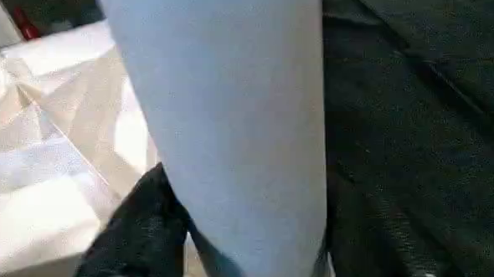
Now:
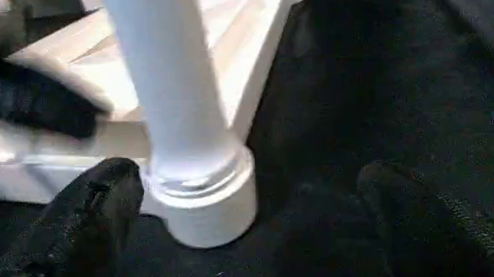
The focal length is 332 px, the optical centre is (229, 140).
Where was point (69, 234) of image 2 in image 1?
on the gripper
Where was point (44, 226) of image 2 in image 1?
on the gripper
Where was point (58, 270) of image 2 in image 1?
on the gripper
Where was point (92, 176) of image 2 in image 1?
on the gripper
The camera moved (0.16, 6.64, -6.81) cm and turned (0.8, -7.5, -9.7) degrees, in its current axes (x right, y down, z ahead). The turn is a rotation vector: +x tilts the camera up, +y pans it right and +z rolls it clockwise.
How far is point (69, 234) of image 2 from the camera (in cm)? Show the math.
In image 1: it moves with the camera, so can't triangulate
Depth by eye: about 6.8 cm
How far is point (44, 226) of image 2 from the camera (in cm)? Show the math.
In image 1: it moves with the camera, so can't triangulate
Depth by eye: about 6.9 cm
